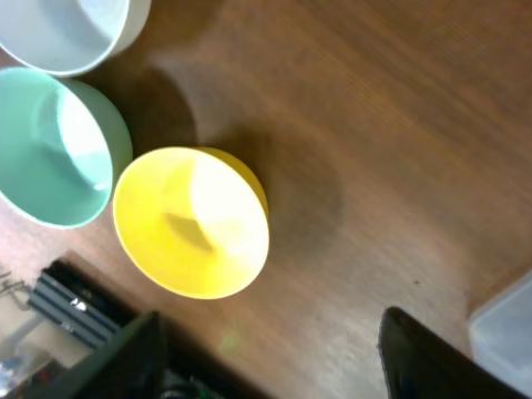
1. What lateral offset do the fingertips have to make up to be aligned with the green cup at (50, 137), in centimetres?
Maybe 19.4 centimetres left.
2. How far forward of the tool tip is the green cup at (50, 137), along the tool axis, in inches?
About 8.9 inches along the axis.
